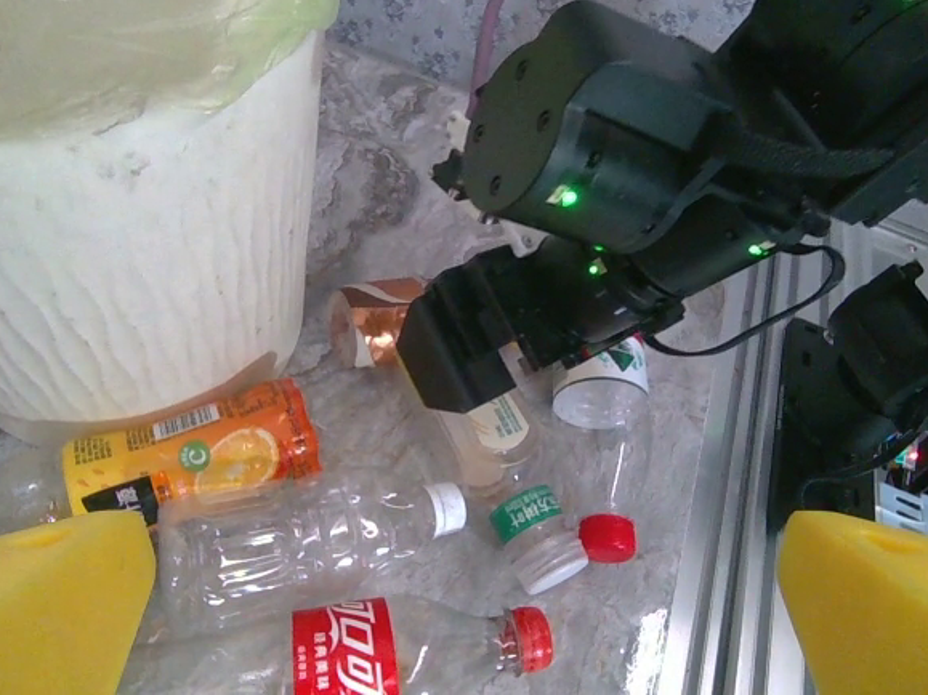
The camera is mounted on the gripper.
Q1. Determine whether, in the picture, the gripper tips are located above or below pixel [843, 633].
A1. Above.

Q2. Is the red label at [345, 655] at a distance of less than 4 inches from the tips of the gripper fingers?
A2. No.

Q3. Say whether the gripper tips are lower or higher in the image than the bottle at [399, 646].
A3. Higher.

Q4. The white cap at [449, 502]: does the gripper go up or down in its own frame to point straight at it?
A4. down

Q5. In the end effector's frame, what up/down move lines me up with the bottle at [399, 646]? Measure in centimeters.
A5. 19.1 down

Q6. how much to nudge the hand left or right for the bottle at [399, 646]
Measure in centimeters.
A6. 2.8 to the left

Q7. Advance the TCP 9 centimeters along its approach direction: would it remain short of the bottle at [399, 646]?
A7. Yes.

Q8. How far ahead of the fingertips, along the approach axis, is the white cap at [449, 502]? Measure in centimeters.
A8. 20.9

